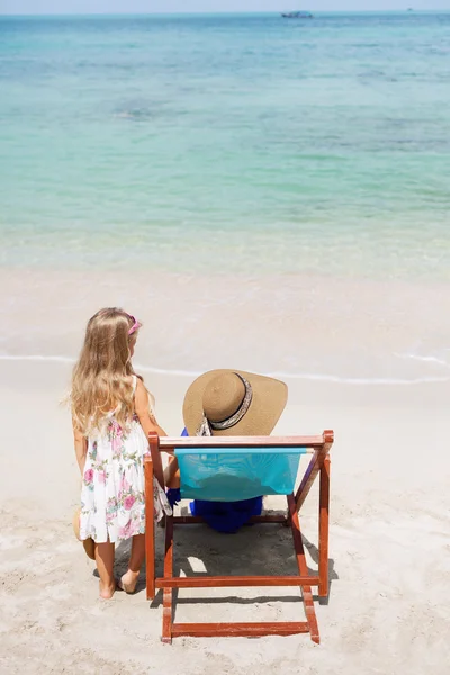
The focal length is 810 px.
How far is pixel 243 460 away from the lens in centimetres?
295

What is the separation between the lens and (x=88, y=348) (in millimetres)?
3082

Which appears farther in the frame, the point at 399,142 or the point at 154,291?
the point at 399,142

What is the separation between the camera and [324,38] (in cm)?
4491

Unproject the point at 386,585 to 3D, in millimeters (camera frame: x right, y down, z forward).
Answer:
(664, 1020, 3352)

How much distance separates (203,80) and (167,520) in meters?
22.4

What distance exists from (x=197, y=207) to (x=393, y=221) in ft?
8.54

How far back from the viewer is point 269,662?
9.51 ft

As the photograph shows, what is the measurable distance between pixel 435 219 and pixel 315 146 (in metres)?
5.01

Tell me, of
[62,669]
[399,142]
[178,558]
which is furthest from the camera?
[399,142]

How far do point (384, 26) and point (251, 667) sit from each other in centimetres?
6661

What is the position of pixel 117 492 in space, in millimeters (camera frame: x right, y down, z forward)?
(-418, 601, 3168)

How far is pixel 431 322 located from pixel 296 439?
430 centimetres

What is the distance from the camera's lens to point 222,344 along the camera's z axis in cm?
645

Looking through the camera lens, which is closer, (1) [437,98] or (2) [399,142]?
(2) [399,142]

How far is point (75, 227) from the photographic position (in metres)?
10.1

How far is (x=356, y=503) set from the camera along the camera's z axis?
402cm

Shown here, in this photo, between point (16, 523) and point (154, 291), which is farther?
point (154, 291)

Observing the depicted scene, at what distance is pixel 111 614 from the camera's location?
10.4 feet

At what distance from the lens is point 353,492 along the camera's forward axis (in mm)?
4133

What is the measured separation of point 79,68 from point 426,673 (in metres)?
28.1

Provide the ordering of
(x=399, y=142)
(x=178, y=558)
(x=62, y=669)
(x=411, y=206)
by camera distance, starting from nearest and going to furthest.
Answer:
1. (x=62, y=669)
2. (x=178, y=558)
3. (x=411, y=206)
4. (x=399, y=142)

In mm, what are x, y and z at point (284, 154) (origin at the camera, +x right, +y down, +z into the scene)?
(1027, -3179, 14172)
